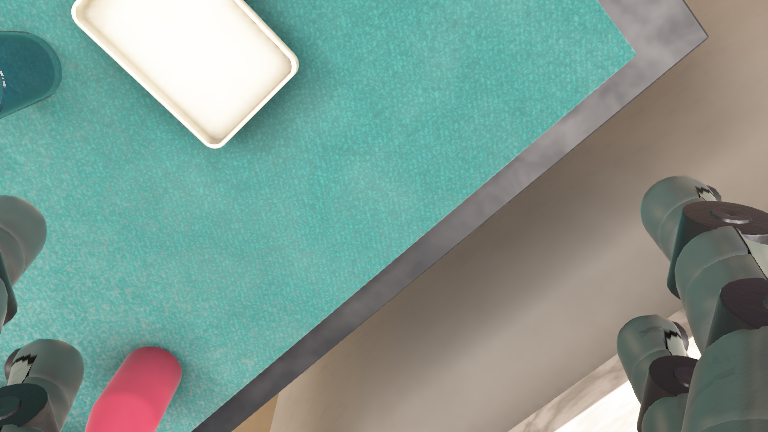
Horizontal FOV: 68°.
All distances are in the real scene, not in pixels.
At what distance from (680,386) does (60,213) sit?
1.561 ft

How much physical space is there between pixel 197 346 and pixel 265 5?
298mm

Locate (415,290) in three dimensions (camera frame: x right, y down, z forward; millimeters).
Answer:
(60, 142, 1091)

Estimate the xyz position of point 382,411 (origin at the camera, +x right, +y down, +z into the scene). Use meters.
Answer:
(-0.002, 0.295, 0.862)

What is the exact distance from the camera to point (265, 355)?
1.691 ft

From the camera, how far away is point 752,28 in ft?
2.931

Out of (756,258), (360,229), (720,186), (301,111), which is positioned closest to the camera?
(756,258)

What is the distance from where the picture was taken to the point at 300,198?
1.521ft

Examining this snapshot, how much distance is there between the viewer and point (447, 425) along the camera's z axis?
2.382ft

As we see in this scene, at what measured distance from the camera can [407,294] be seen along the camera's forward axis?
1104 mm

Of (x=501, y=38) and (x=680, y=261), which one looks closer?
(x=680, y=261)

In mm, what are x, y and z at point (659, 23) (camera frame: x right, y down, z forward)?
(207, -145, 429)

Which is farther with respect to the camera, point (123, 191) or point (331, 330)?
point (331, 330)

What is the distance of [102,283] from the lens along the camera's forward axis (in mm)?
487

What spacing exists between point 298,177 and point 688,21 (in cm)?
32.0

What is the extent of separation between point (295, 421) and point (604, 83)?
33.33 inches

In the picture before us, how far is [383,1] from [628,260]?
47.0 centimetres

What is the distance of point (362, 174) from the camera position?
1.501 ft

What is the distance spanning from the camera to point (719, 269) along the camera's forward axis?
0.089m

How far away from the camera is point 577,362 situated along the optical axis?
0.641 metres

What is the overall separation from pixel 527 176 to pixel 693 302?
1.273ft

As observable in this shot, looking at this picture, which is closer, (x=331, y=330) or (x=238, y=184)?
(x=238, y=184)

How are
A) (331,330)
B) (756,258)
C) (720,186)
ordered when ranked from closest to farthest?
(756,258) < (331,330) < (720,186)
